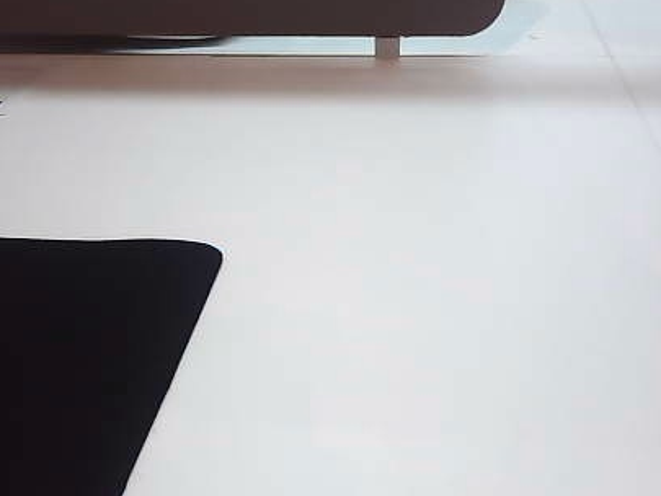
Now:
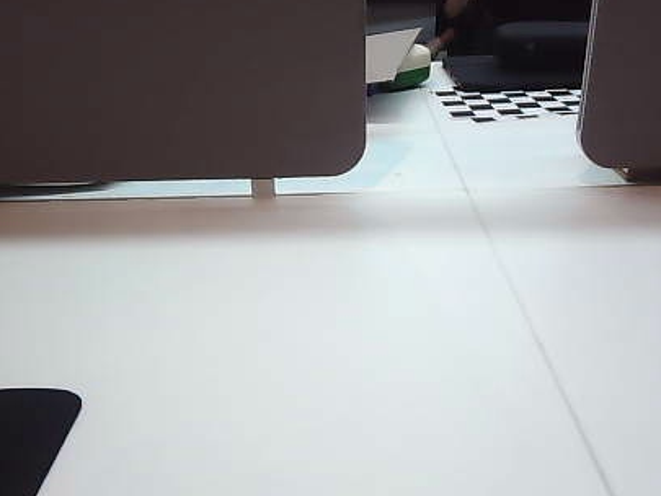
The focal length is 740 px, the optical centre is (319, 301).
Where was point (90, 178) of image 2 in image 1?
[208, 32]
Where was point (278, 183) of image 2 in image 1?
[403, 43]
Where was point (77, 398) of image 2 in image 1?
[218, 254]
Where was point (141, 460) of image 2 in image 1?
[286, 319]
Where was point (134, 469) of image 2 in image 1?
[280, 326]
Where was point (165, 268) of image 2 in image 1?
[291, 129]
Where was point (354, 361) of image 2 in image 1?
[497, 234]
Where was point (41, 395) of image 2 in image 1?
[182, 249]
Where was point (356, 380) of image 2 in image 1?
[500, 254]
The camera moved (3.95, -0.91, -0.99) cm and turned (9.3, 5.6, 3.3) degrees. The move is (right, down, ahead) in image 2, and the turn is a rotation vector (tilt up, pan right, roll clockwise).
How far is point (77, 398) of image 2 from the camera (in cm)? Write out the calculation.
Same point in image 1: (218, 254)
Lens distortion: small
With the camera's turn undone = (218, 254) rotated by (-9.3, -5.6, -3.3) degrees = (143, 383)
Shift in x = 143 - 77 = 66 px
Pixels from centre = 143 - 319 = -176 px
Depth = (focal length * move right - pixels from centre * move ahead) / shift = (740 * 3.95 - (-176) * (-0.99)) / 66 = (2923 - 174.24) / 66 = 2748.76 / 66 = 41.6 cm
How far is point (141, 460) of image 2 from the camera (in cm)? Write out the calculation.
Same point in image 1: (286, 319)
Lens distortion: small
With the camera's turn undone = (286, 319) rotated by (-9.3, -5.6, -3.3) degrees = (216, 446)
Shift in x = 216 - 141 = 75 px
Pixels from centre = 216 - 319 = -103 px
Depth = (focal length * move right - pixels from centre * move ahead) / shift = (740 * 3.95 - (-103) * (-0.99)) / 75 = (2923 - 101.97) / 75 = 2821.03 / 75 = 37.6 cm
